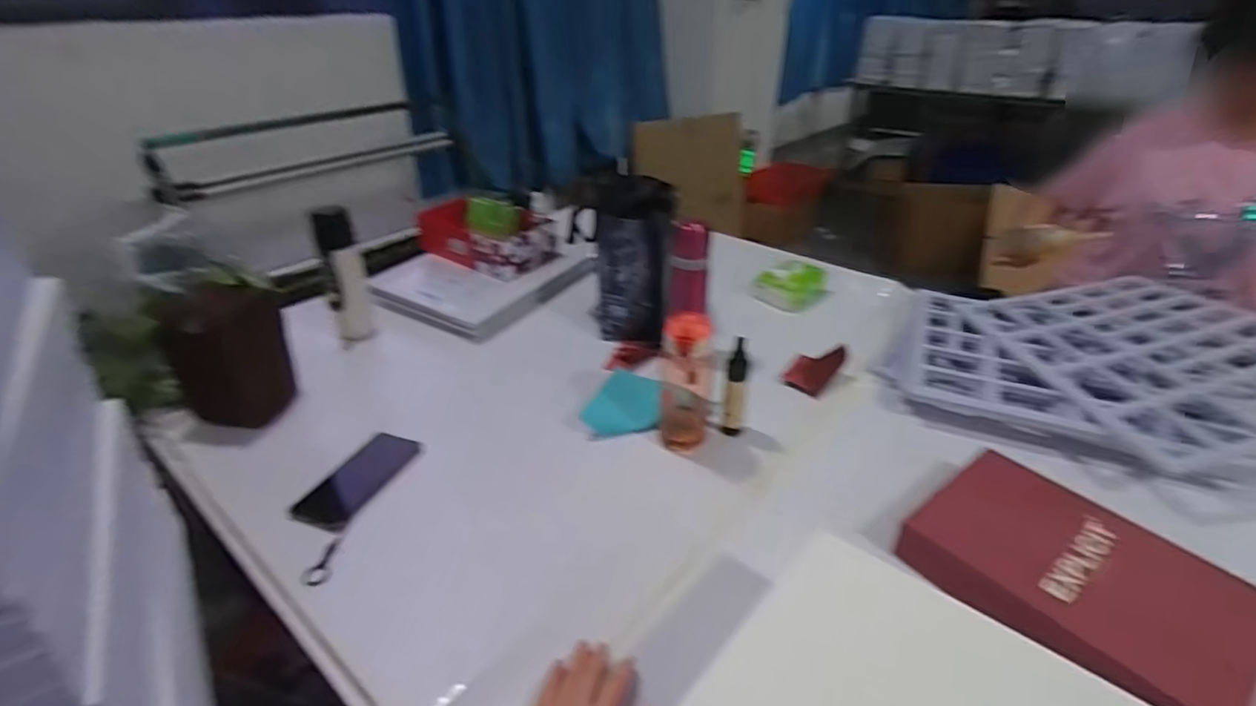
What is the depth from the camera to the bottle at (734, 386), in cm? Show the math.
Edges: (740, 336), (730, 435)
Actual size parallel to the image plane: about 14.2 cm
Apparent size = sqrt((740 - 730)^2 + (435 - 336)^2) = 100 px
Focal length: about 590 px
Distance = focal length * actual size / apparent size = 590 * 14.2 / 100 = 83.8 cm
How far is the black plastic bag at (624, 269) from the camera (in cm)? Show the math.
Edges: (629, 173), (611, 342)
Actual size parallel to the image plane: about 31.1 cm
Apparent size = sqrt((629 - 611)^2 + (342 - 173)^2) = 170 px
Distance = focal length * actual size / apparent size = 590 * 31.1 / 170 = 107.9 cm
